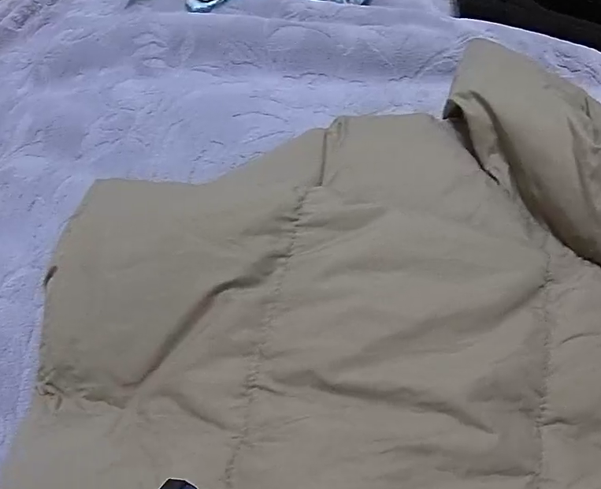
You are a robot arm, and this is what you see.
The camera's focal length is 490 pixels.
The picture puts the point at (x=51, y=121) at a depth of 310 millimeters.
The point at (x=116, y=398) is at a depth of 156 millimeters.
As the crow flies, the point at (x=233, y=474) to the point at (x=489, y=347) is 94 millimeters.
